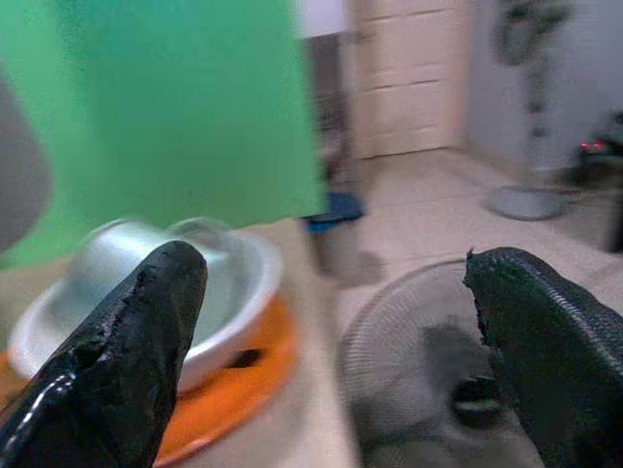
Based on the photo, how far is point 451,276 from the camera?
2.037 feet

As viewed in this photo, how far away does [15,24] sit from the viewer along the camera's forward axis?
1.217 ft

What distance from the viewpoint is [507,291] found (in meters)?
0.082

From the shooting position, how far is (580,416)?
0.064 m

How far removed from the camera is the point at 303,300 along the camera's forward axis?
1.084ft

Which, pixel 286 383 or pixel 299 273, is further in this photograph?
pixel 299 273

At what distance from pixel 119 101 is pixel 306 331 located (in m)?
0.302

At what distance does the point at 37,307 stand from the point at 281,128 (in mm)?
278

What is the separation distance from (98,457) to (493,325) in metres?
0.077

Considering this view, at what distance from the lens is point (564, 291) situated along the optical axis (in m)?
0.071

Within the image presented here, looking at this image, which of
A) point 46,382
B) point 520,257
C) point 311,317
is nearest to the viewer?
point 46,382

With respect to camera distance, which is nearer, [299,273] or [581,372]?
[581,372]

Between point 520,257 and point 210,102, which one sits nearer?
point 520,257

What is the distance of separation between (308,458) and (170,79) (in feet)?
1.185

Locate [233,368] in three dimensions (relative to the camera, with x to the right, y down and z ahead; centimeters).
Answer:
(-5.0, 8.6, 26.1)

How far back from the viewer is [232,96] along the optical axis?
41.9 centimetres

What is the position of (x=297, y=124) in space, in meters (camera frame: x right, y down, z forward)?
(-0.015, -0.118, 0.437)

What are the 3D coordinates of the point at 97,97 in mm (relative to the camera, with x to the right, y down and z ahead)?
(-215, -137, 406)

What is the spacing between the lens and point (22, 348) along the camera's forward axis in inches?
9.20

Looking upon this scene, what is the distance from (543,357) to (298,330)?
0.242 meters

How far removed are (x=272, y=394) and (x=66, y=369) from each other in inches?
8.33

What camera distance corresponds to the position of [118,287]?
2.87 inches

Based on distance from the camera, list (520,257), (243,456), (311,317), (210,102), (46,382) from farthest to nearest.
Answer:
(210,102), (311,317), (243,456), (520,257), (46,382)
